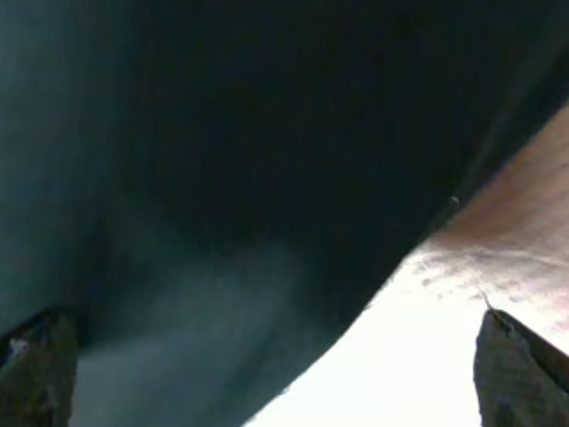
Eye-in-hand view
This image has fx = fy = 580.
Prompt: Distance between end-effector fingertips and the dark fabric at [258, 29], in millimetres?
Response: approximately 56mm

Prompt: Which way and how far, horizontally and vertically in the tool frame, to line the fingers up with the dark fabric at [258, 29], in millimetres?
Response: left: 3mm / up: 47mm

